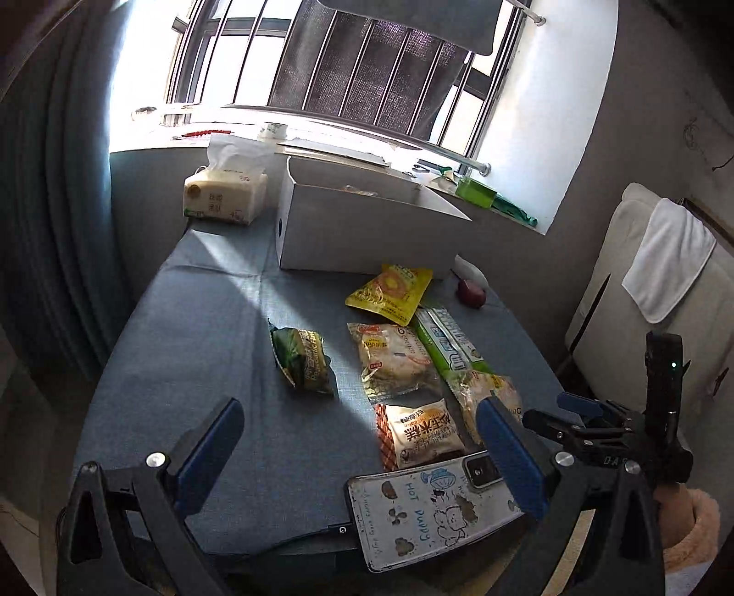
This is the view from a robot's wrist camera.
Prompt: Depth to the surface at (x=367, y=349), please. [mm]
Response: Looks like 273mm.

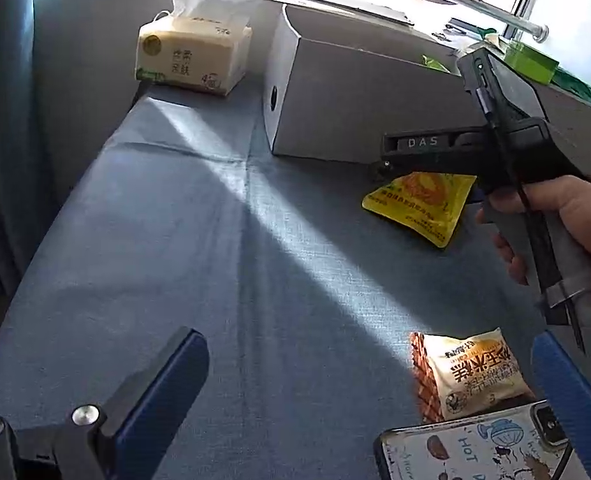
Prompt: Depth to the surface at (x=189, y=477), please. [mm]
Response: Looks like 155mm.

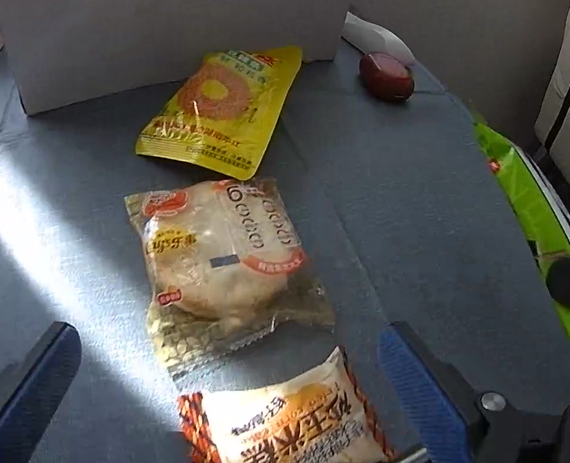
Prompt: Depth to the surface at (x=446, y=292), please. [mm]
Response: Looks like 197mm.

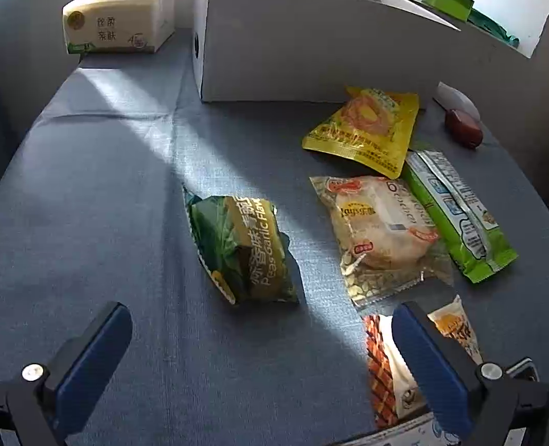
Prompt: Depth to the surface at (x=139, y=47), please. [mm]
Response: Looks like 325mm.

